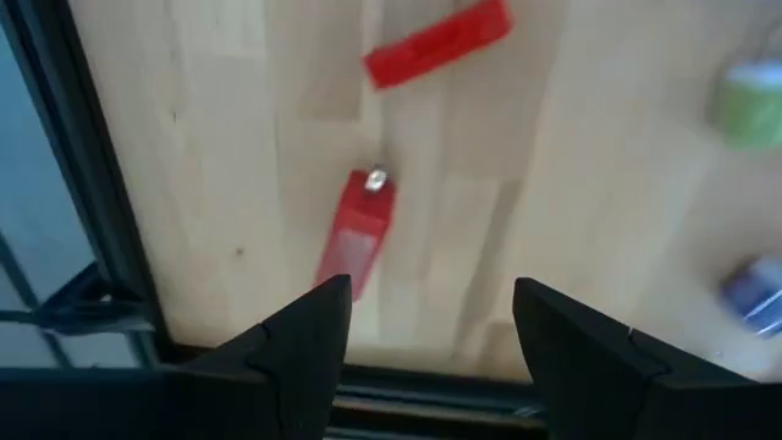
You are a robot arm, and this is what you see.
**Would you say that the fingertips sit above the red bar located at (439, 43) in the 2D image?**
No.

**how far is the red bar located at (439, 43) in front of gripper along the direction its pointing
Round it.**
8 centimetres.

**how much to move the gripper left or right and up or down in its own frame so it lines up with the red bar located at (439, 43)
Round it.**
Right 1 centimetre, then up 7 centimetres.

